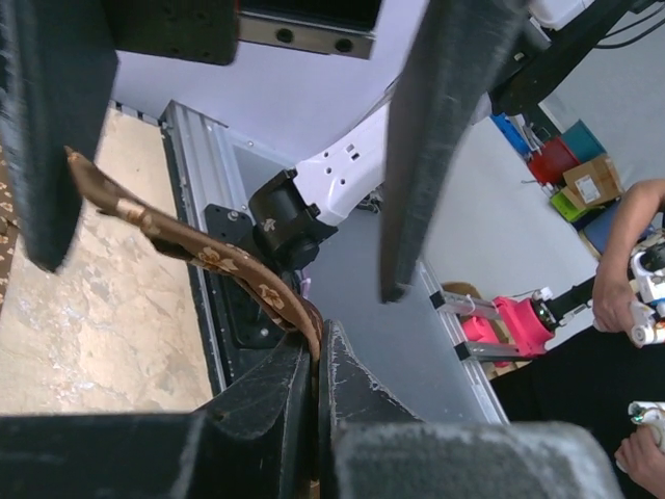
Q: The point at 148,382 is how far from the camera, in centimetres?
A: 39.3 centimetres
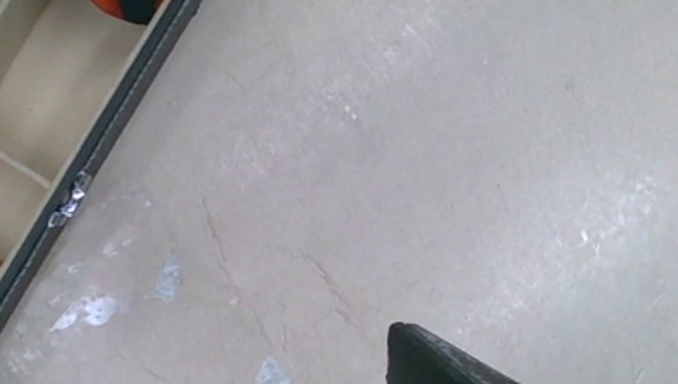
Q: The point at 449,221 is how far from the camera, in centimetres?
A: 39.2 centimetres
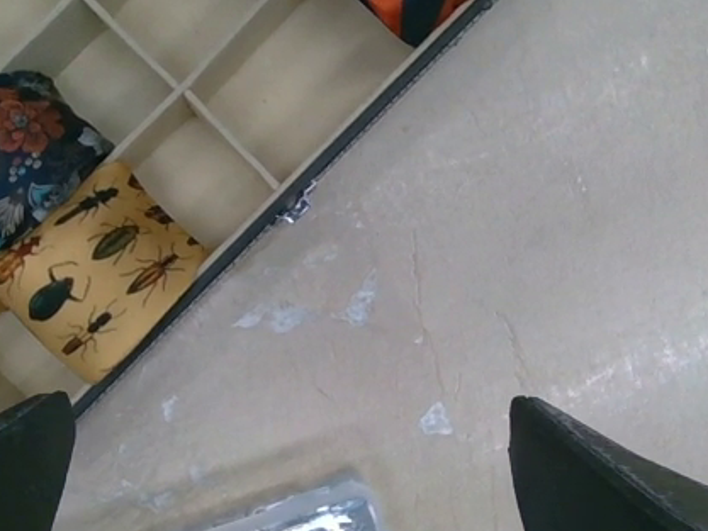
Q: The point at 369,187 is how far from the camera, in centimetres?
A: 36.0 centimetres
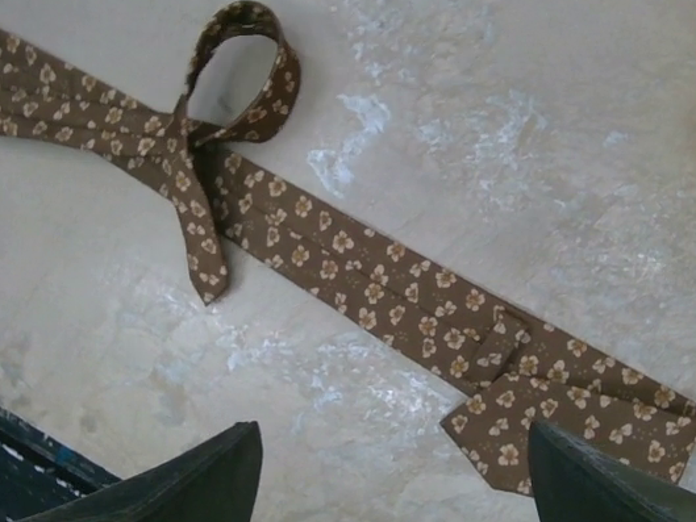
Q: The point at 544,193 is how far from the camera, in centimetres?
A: 30.1 centimetres
